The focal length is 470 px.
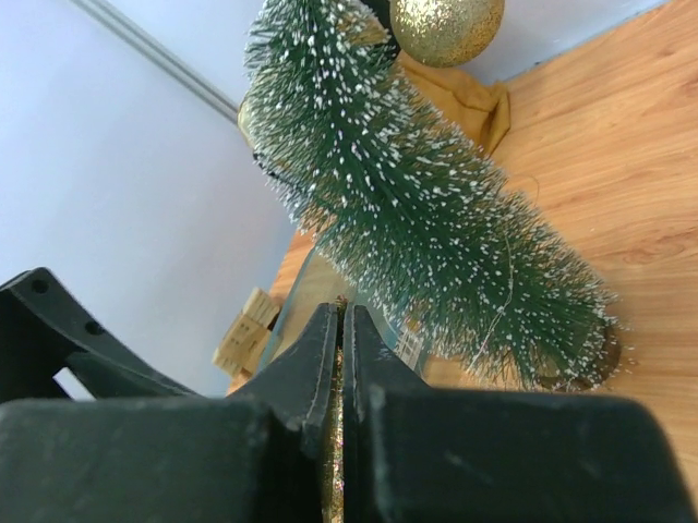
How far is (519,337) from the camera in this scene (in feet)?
0.942

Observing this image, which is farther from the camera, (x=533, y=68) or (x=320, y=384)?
(x=533, y=68)

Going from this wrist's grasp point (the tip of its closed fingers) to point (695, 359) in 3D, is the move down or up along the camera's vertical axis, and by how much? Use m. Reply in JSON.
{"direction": "down", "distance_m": 0.053}

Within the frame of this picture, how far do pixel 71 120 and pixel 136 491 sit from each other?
97.3cm

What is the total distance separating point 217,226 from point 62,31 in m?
0.452

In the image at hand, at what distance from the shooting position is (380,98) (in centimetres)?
18.0

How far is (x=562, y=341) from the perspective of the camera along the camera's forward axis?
0.308m

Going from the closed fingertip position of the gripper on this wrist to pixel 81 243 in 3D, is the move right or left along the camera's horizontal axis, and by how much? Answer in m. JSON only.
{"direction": "left", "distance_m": 0.462}

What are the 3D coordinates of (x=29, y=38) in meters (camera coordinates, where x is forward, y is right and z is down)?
(0.805, -0.565, -0.395)

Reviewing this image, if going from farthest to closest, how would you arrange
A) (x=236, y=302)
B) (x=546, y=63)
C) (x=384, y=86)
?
(x=236, y=302)
(x=546, y=63)
(x=384, y=86)

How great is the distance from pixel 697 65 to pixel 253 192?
78.9cm

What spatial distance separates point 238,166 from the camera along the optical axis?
101.3 cm

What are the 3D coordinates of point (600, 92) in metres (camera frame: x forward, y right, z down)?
(0.550, 0.295, -0.199)

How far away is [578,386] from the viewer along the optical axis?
37.8 centimetres

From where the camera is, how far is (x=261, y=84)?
0.589 feet

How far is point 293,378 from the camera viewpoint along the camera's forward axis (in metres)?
0.086

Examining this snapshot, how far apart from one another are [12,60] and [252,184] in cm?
47.5

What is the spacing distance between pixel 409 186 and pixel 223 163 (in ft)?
2.837

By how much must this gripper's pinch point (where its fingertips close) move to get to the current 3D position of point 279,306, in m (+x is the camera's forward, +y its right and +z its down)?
(0.669, -0.112, 0.062)

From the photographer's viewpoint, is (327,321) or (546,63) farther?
(546,63)

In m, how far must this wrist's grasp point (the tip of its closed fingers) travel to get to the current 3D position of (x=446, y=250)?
0.093

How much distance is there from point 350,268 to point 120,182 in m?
0.777

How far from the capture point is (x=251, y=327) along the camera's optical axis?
0.801 meters

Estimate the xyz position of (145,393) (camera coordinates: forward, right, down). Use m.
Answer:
(0.215, -0.095, 0.062)

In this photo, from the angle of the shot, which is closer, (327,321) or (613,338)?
(327,321)

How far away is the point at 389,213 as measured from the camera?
0.202 meters

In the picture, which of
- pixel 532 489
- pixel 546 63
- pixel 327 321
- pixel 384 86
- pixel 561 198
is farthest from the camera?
pixel 546 63
